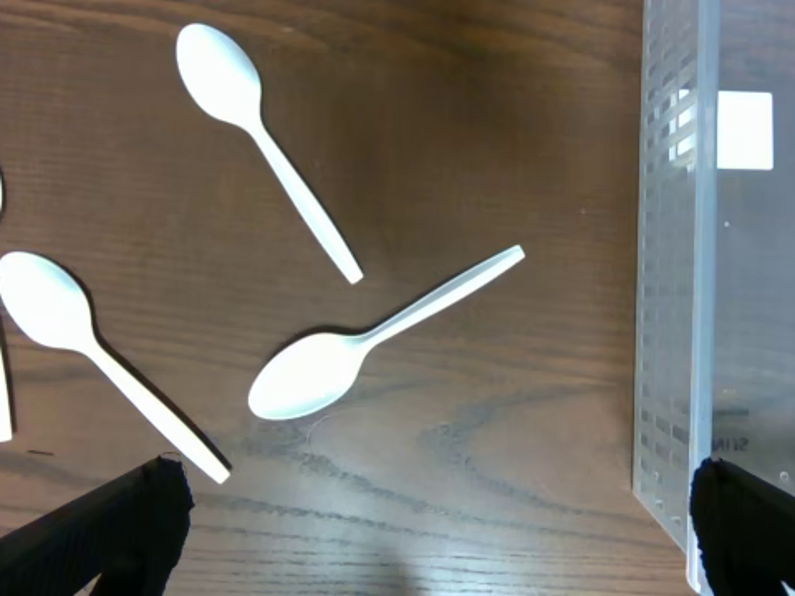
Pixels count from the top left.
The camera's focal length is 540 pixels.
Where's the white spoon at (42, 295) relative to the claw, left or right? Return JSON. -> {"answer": "left"}
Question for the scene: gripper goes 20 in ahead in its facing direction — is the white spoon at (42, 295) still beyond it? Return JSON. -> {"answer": false}
